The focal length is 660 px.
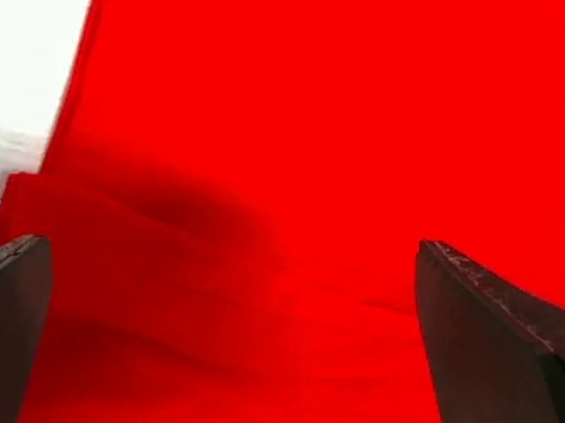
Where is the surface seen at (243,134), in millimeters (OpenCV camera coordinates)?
(-13, -26, 217)

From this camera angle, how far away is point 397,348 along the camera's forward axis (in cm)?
27.8

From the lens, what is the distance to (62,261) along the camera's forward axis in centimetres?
20.2

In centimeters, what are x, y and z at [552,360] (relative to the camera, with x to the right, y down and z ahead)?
(3.3, 1.8, 8.4)

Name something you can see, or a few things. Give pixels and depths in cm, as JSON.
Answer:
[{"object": "fabric", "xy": [400, 24], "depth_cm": 22.8}]

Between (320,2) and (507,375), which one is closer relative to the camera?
(507,375)

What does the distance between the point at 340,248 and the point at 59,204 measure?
10.5cm

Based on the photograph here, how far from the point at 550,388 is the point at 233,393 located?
0.180 metres

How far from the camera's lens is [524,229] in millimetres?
290

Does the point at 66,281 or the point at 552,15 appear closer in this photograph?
the point at 66,281

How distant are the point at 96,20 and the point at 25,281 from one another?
0.086m

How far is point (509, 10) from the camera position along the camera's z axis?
0.247 m

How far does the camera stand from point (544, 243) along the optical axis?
0.981ft

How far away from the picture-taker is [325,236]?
9.64 inches

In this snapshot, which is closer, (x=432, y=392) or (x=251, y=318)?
(x=251, y=318)

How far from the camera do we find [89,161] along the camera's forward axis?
7.77 inches

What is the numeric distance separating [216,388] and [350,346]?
5.7 cm

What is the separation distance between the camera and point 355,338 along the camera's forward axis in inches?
10.50
